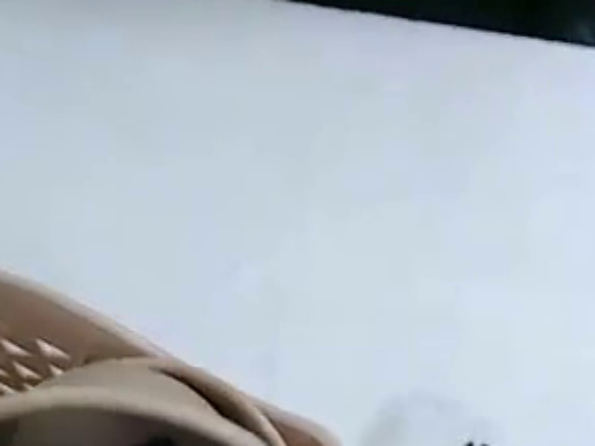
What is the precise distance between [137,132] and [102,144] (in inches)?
0.66

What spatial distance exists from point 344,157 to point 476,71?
0.08m

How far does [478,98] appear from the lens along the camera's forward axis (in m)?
0.44

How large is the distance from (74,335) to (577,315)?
0.762ft

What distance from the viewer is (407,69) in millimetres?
443

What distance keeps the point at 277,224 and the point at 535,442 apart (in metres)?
0.14

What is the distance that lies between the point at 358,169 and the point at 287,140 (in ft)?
0.12

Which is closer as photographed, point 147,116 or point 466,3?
point 147,116

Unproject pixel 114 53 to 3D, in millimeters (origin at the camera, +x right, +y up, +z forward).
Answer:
(-87, 80, 442)

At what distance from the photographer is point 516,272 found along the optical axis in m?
0.39

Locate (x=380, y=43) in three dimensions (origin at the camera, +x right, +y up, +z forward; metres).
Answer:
(0.039, 0.085, 0.451)

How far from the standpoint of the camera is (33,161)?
41.0 cm

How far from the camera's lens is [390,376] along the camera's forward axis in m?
0.36

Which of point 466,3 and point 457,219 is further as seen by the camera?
point 466,3

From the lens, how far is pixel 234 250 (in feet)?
1.28

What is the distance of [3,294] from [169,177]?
7.51 inches

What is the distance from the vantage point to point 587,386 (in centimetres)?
36.7

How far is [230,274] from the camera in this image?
1.264 feet

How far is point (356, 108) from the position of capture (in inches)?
16.98

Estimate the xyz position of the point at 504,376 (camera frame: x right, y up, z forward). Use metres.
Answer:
(0.083, -0.061, 0.368)

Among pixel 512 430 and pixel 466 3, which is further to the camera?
pixel 466 3
